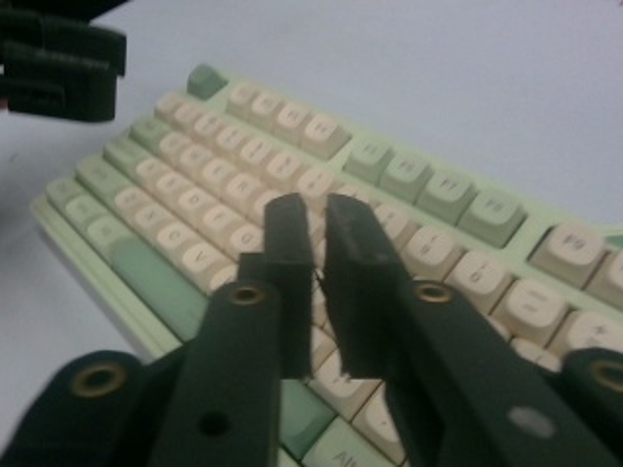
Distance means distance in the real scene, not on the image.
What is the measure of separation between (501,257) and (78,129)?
0.284 metres

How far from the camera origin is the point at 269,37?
34.2 cm

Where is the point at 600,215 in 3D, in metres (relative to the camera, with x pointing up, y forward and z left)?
(0.008, 0.200, -0.131)

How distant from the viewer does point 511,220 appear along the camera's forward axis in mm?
159

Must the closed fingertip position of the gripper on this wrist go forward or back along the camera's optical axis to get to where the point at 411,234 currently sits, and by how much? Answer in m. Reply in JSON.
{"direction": "forward", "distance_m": 0.051}

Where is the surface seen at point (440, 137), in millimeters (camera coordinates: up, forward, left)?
(55, 245, -73)

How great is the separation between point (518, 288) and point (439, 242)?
0.098 feet

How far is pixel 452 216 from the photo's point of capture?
0.551 feet

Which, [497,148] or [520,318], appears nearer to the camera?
[520,318]

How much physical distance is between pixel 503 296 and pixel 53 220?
0.680ft

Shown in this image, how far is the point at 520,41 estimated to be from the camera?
29.3 cm

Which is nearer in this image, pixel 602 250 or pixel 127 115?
pixel 602 250

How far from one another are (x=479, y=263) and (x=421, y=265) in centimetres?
1.9

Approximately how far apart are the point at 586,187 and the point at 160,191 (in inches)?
8.06

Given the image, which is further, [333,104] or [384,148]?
[333,104]

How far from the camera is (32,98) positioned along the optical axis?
16.1 centimetres

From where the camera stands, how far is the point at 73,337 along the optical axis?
18.9 cm

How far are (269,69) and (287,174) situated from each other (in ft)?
0.517

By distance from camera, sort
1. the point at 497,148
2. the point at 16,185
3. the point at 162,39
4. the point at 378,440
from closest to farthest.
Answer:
the point at 378,440 < the point at 497,148 < the point at 16,185 < the point at 162,39

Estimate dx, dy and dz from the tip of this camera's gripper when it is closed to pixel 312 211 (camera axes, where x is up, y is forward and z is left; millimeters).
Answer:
(16, 66, 1)

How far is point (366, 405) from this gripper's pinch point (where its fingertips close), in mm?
52

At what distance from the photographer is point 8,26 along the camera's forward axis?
19.1 centimetres

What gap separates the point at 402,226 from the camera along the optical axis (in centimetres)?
16.4

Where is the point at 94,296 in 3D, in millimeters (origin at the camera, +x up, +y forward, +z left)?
(-31, 201, 107)

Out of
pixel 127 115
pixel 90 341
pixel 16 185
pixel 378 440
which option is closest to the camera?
pixel 378 440

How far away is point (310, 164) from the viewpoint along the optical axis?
0.200 meters

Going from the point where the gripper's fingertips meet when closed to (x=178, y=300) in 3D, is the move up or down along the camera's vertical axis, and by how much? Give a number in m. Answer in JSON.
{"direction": "down", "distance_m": 0.020}
